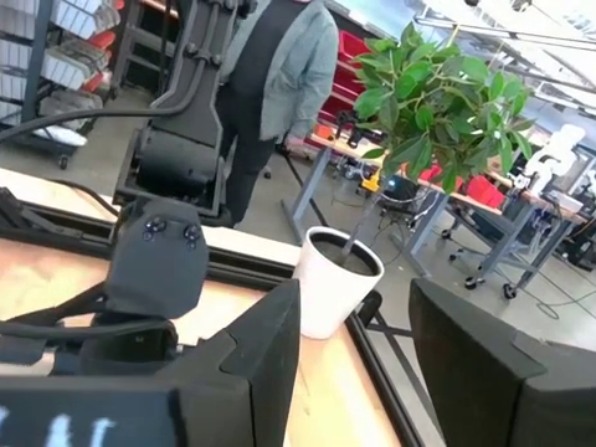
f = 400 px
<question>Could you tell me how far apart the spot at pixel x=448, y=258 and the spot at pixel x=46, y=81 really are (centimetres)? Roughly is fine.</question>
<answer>351 centimetres</answer>
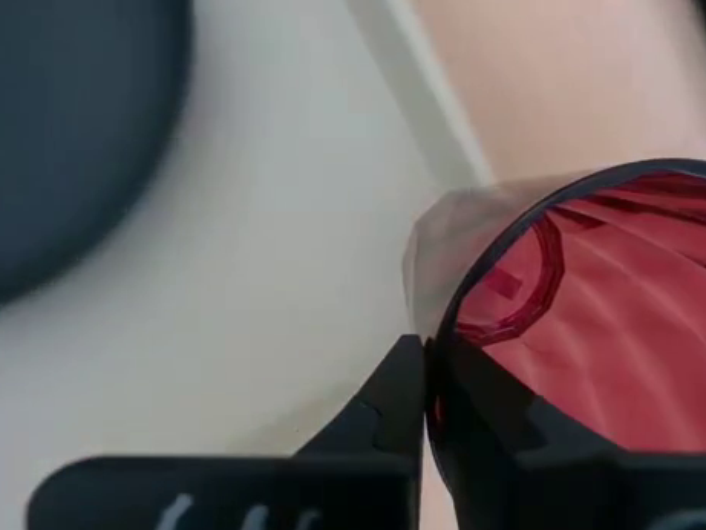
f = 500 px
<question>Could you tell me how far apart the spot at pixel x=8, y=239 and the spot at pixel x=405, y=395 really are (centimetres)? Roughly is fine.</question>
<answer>21 centimetres</answer>
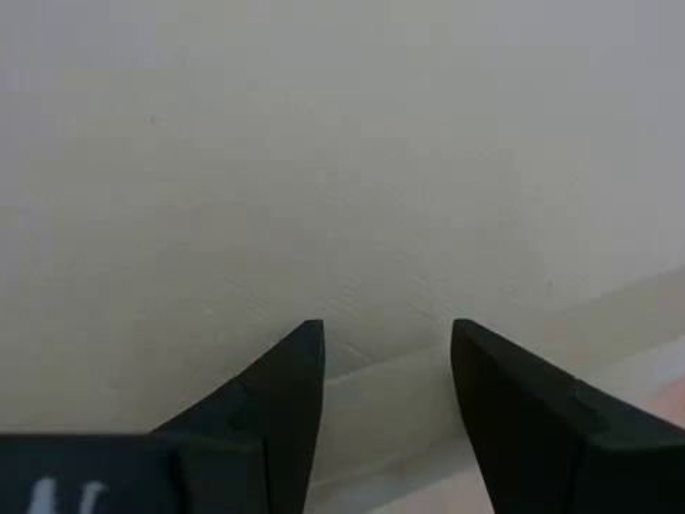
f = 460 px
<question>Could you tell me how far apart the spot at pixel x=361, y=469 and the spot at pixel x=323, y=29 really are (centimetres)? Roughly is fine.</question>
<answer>11 centimetres</answer>
